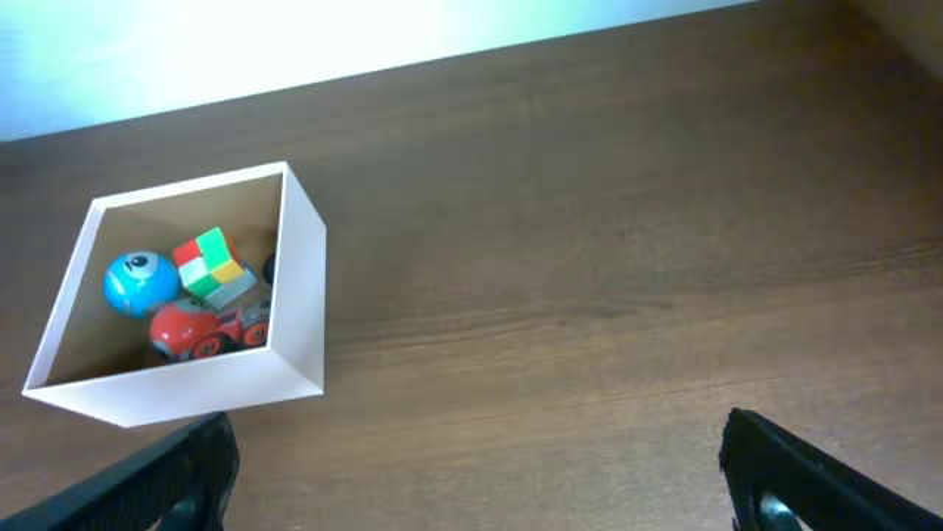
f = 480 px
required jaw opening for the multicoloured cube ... 2.0 inches.
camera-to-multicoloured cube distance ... 17.8 inches.
